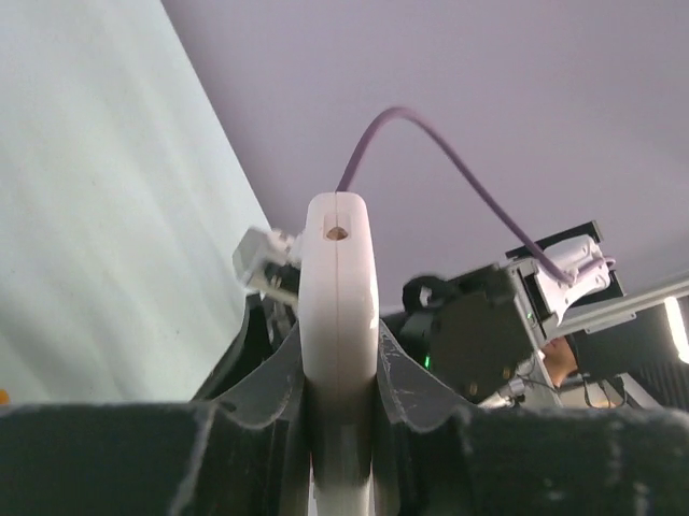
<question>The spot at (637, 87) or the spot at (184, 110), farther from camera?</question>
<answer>spot at (637, 87)</answer>
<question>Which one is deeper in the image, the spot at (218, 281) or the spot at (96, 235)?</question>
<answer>spot at (218, 281)</answer>
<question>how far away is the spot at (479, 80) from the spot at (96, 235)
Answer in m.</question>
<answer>0.640</answer>
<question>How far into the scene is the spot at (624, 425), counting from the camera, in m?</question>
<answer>0.034</answer>
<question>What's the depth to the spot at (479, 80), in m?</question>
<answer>0.715</answer>
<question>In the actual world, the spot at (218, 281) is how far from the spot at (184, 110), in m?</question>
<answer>0.266</answer>
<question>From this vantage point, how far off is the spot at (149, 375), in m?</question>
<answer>0.340</answer>
